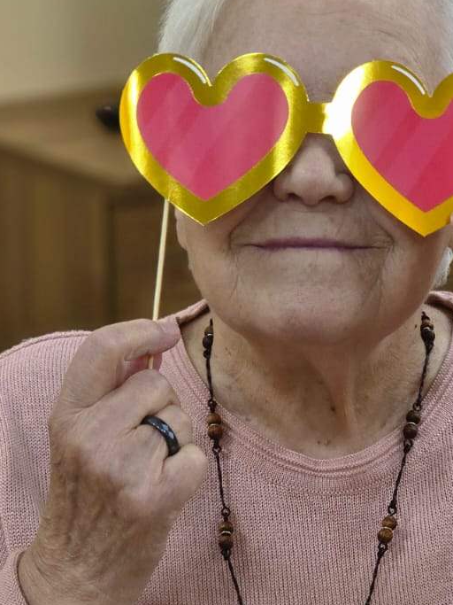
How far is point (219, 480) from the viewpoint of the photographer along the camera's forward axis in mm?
1391

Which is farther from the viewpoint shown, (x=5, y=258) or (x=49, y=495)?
(x=5, y=258)

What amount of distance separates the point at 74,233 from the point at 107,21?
638 millimetres

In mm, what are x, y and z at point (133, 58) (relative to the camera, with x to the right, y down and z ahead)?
(-164, -428, 3202)

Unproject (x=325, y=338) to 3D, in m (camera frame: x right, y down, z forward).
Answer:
(0.07, 0.03, 1.28)

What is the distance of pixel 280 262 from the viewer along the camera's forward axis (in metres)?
1.29

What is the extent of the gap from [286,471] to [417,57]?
0.33 metres

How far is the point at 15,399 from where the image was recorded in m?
1.40

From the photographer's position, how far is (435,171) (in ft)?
4.18

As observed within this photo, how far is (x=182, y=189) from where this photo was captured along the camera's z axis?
131cm

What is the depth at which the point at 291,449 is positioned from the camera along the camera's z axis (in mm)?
1392

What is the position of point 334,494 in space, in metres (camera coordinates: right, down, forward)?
(0.08, 0.15, 1.38)

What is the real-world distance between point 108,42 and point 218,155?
1.93m

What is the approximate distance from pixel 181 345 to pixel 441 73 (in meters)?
0.31

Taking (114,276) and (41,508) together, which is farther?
(114,276)

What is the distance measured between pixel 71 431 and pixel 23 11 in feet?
6.44

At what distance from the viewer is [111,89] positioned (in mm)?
3180

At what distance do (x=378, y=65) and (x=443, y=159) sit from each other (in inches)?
3.2

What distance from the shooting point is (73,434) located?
121 cm

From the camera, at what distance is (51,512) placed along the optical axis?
1209mm
